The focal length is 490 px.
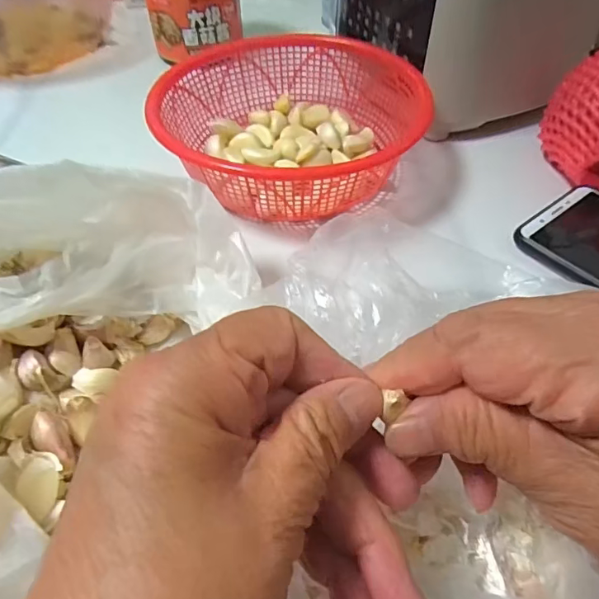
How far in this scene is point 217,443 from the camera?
107 millimetres

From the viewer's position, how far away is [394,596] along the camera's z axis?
126mm

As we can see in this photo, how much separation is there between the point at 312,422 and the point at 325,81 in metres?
0.32

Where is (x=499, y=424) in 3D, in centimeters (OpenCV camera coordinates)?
(5.3, 3.3, 13.0)

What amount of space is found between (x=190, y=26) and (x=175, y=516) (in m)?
0.44

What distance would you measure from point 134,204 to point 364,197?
152mm

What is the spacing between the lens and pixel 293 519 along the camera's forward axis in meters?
0.11

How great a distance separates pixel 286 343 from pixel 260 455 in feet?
0.10

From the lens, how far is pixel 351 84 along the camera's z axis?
14.55 inches

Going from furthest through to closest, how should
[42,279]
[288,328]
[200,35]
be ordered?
1. [200,35]
2. [42,279]
3. [288,328]

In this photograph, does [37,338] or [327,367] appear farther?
[37,338]

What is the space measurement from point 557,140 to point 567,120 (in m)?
0.01

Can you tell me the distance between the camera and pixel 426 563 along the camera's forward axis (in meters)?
0.18

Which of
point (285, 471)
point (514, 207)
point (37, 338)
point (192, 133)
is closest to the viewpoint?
point (285, 471)

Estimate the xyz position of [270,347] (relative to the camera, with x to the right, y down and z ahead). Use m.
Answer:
(-0.008, 0.012, 0.127)

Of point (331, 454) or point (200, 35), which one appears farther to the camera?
point (200, 35)

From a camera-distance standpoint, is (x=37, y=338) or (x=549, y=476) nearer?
(x=549, y=476)

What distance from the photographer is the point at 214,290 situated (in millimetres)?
235

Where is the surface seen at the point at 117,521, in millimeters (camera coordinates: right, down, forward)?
(-35, 42, 94)

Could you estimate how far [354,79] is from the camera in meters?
0.37

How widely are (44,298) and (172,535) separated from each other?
14.7cm

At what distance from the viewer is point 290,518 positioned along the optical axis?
10.9 cm

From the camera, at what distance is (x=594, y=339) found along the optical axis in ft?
0.38
